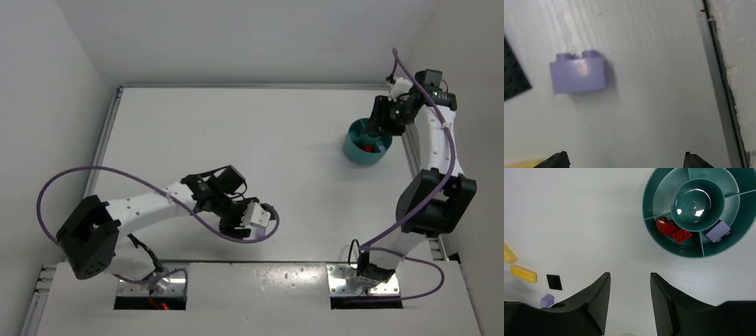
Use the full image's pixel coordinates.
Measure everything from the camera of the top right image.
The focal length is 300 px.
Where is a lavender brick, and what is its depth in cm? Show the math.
Position in the image: (579, 73)
Edges: (551, 75), (605, 69)
Apparent size = √((605 − 551)² + (75 − 69)²) = 54 px
Physical size ≈ 3.2 cm
Distance from the camera = focal length × physical size ÷ apparent size = 300 × 3.2 ÷ 54 = 17.8 cm
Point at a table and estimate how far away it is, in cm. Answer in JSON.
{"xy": [636, 33], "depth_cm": 20.4}
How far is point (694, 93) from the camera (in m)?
0.213
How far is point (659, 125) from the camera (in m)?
0.216
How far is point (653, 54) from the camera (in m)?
0.207
